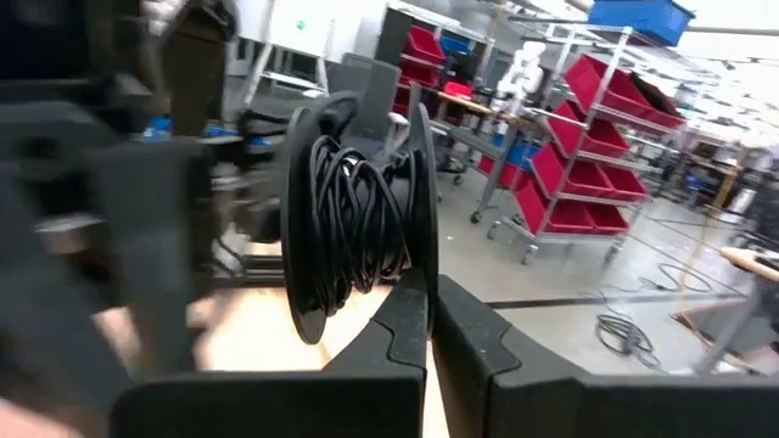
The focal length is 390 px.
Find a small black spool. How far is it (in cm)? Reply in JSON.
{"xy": [318, 297], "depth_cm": 11.6}
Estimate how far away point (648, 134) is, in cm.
313.3
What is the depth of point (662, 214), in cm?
537.7
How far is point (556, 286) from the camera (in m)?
2.795
